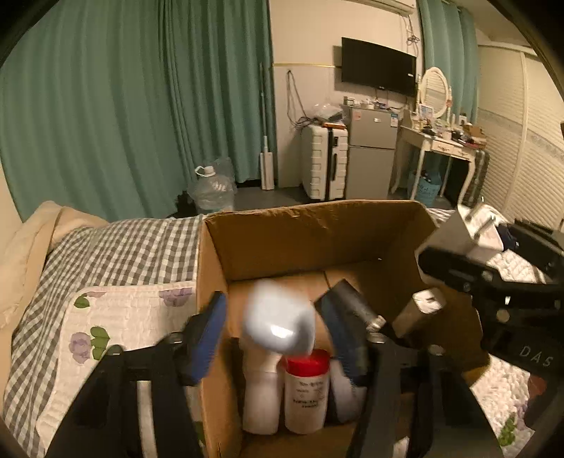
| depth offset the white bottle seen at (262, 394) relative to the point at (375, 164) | -135 cm |
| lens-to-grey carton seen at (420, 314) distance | 15 cm |
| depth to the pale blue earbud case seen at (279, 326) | 10 cm |
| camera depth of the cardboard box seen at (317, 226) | 19 cm |
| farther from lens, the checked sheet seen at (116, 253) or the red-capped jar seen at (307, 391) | The checked sheet |
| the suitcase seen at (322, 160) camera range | 146 cm |
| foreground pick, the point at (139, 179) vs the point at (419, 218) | The point at (419, 218) |
